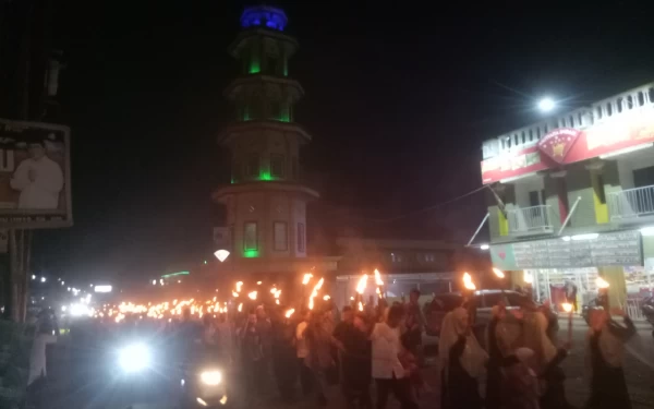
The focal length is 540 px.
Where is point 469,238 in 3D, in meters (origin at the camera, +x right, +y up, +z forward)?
(13.44, -3.19, 51.00)

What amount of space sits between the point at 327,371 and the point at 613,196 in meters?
14.6

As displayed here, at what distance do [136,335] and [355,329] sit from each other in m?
15.7

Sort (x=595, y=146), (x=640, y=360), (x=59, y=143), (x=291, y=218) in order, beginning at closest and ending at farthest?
(x=59, y=143) < (x=640, y=360) < (x=595, y=146) < (x=291, y=218)

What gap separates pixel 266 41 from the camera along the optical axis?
1393 inches

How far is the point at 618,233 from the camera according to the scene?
1958 cm

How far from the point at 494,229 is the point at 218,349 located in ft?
57.1

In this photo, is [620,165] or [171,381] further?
[620,165]

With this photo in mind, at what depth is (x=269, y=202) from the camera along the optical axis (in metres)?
33.8

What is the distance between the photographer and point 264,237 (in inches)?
1329

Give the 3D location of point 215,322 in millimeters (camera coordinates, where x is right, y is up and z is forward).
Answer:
(-3338, -3518, 16125)

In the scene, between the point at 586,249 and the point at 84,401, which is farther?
the point at 586,249

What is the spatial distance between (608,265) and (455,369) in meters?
14.4

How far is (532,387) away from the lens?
7.78 metres

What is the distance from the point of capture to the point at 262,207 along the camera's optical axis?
33.7m

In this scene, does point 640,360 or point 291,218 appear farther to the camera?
point 291,218

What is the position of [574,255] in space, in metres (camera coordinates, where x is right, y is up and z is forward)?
(9.73, -2.01, 21.17)

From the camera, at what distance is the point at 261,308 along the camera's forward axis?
545 inches

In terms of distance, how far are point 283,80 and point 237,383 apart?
24.5 meters

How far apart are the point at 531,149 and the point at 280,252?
17087 mm

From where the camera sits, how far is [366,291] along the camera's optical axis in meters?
28.8

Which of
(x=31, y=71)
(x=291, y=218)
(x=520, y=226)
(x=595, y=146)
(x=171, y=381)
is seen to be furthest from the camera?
(x=291, y=218)

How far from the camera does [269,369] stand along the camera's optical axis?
16.0 metres
